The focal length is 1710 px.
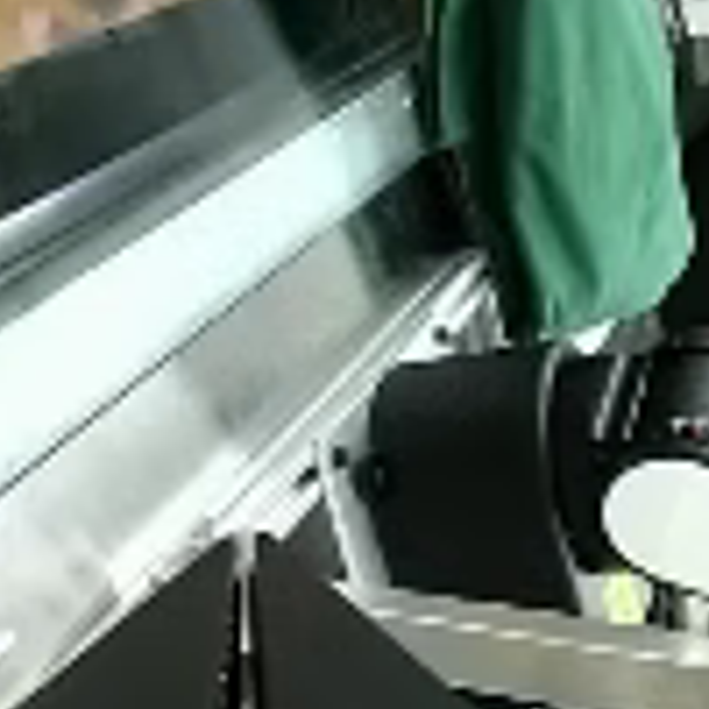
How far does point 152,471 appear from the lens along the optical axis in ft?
1.779

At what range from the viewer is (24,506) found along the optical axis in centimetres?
47.5

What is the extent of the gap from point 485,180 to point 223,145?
21.7 cm

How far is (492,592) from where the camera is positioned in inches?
25.32

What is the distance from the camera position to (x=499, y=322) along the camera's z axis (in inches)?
32.69

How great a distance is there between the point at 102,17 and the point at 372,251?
0.207 meters

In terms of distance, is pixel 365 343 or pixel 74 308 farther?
pixel 365 343

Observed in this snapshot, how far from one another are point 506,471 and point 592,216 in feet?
0.797

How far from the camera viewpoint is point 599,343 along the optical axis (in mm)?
923

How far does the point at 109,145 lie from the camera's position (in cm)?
56.1

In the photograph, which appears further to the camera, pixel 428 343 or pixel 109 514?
pixel 428 343

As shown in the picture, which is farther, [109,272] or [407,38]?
[407,38]

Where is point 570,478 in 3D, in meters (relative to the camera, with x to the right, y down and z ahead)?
(0.078, 0.045, 0.627)

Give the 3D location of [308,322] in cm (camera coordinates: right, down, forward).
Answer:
(-1.8, -1.3, 66.7)

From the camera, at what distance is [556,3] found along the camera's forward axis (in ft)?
2.603

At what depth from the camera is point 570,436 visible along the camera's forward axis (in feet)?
2.059

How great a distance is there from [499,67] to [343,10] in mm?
89

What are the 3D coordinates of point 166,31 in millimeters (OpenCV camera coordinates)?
(-67, -115, 604)

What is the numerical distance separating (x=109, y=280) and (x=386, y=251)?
9.17 inches

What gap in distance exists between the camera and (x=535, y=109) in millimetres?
802

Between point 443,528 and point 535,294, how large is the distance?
0.211 m
